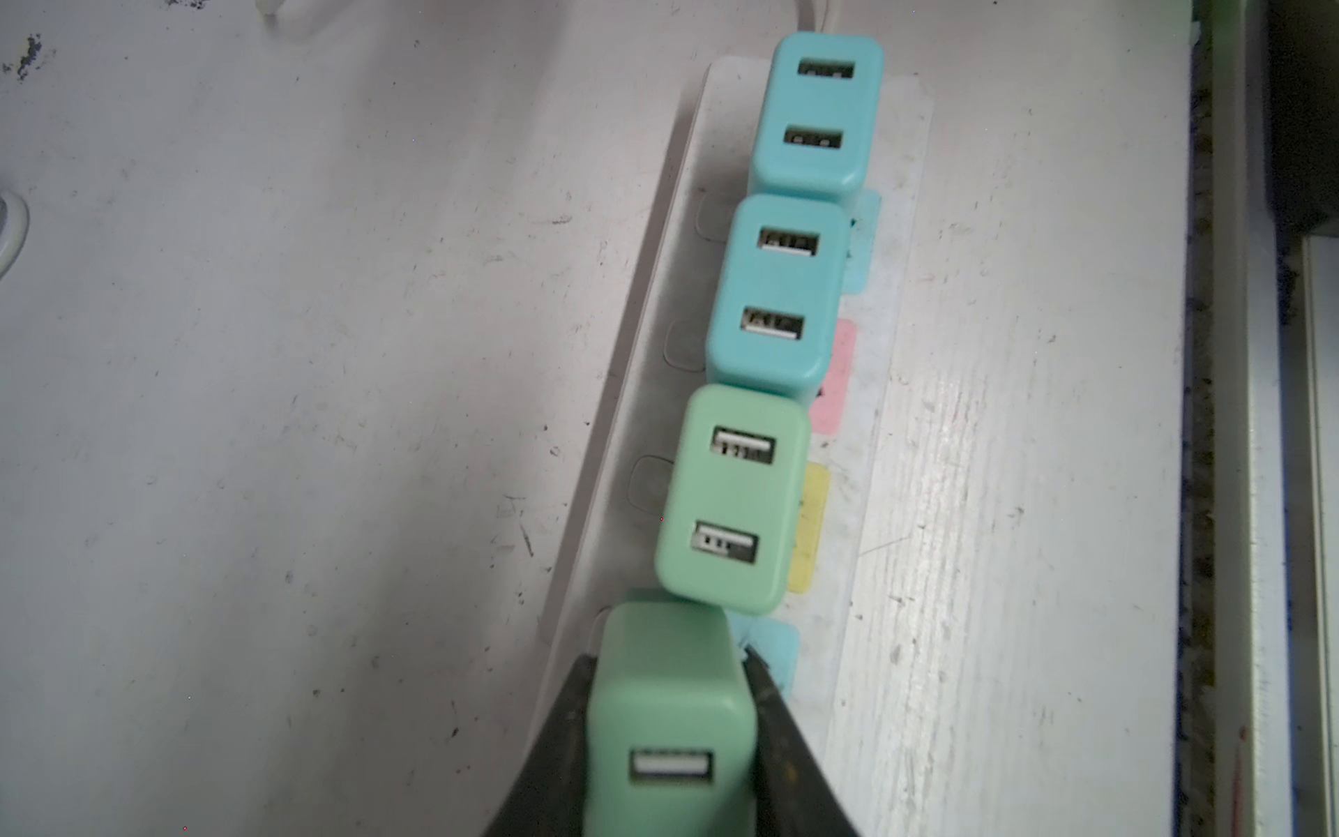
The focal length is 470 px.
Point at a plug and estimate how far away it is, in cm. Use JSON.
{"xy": [666, 725], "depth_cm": 7.1}
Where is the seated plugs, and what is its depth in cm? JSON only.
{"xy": [730, 500], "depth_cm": 9.6}
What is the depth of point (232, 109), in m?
0.234
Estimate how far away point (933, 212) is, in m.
0.177
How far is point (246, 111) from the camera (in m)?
0.233
